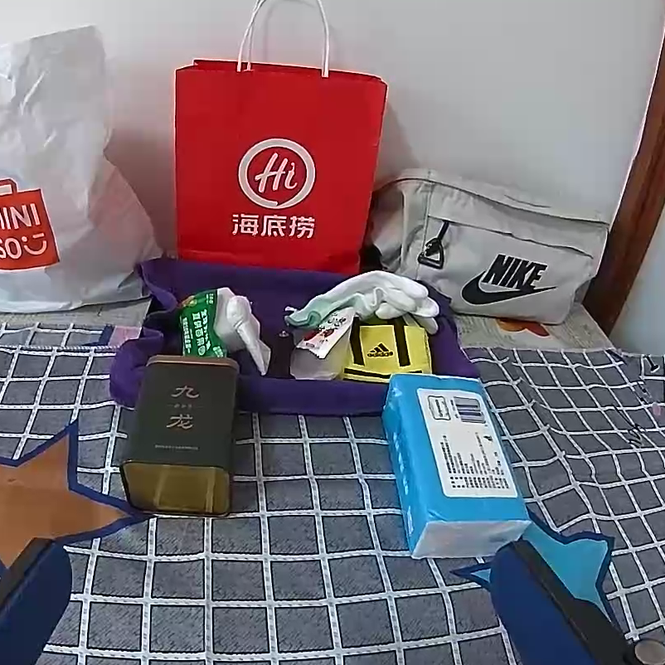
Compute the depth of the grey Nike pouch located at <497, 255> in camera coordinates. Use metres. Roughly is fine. about 0.59 m
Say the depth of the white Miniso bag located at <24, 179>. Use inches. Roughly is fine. about 16 in
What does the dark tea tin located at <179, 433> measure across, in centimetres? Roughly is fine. about 8 cm
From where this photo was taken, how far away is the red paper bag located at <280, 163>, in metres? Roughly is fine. about 0.52 m
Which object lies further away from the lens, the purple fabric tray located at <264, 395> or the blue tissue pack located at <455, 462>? the purple fabric tray
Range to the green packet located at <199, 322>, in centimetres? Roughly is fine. about 52 cm
